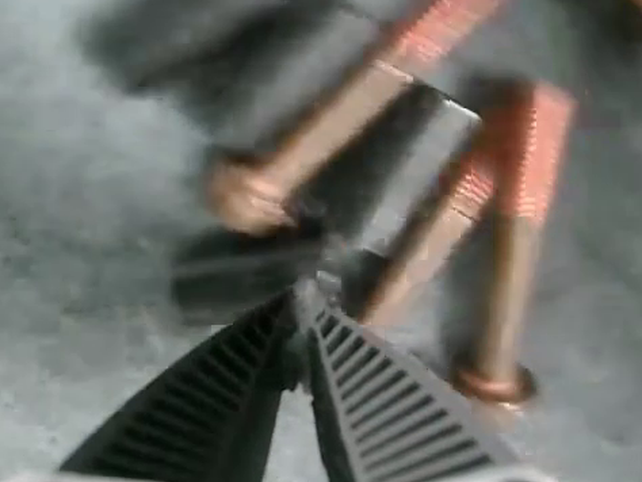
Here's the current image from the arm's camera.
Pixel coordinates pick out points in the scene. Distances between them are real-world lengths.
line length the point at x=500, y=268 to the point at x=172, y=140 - 7.7 centimeters
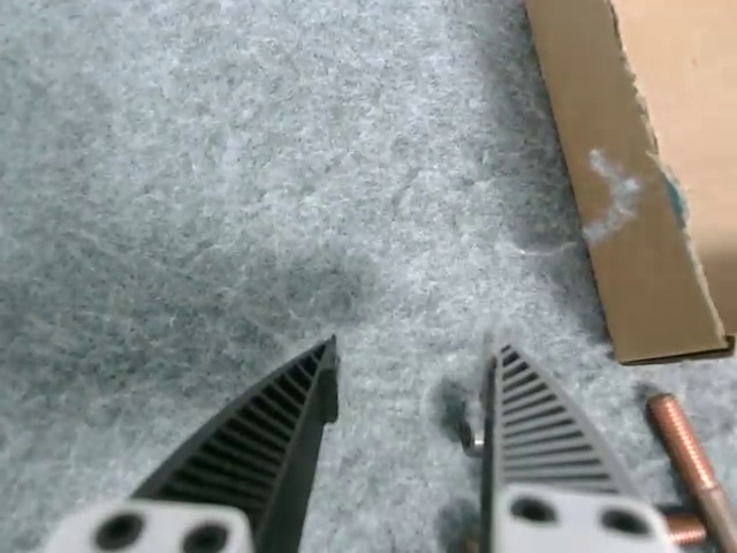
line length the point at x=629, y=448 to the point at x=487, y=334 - 5.7 centimeters
